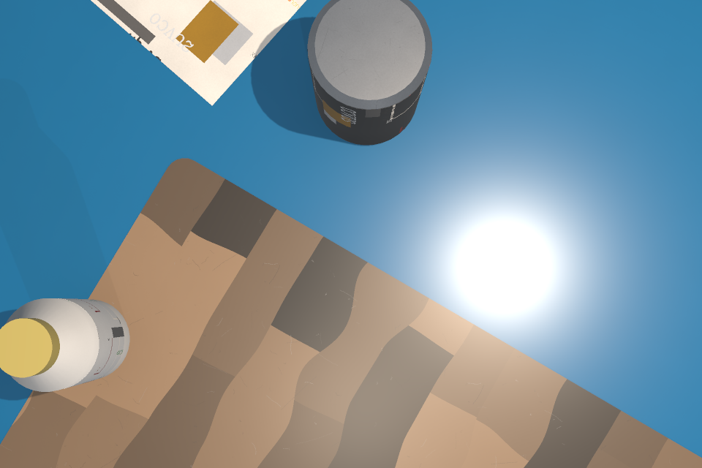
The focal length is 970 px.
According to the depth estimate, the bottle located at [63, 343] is 0.51 m from the camera.
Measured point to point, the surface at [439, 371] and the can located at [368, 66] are 0.21 m apart.
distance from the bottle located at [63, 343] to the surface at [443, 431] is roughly 0.24 m
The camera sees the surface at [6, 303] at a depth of 0.62 m.
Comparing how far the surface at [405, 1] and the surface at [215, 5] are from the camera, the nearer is the surface at [405, 1].
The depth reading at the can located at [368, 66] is 0.51 m.
